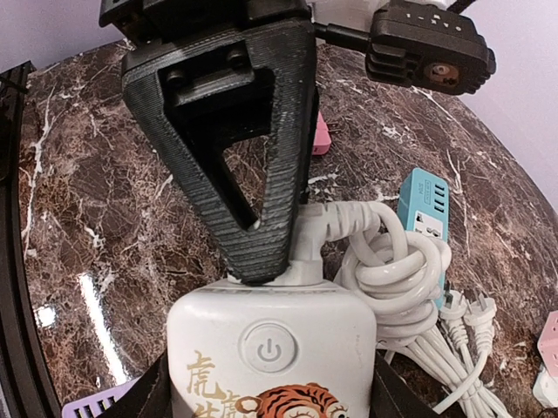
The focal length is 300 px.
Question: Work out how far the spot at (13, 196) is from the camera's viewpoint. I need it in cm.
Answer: 25.1 cm.

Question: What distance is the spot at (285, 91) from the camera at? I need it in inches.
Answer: 3.2 in.

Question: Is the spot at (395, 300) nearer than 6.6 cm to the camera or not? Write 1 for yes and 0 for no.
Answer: 0

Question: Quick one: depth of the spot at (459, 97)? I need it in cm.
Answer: 48.1 cm.

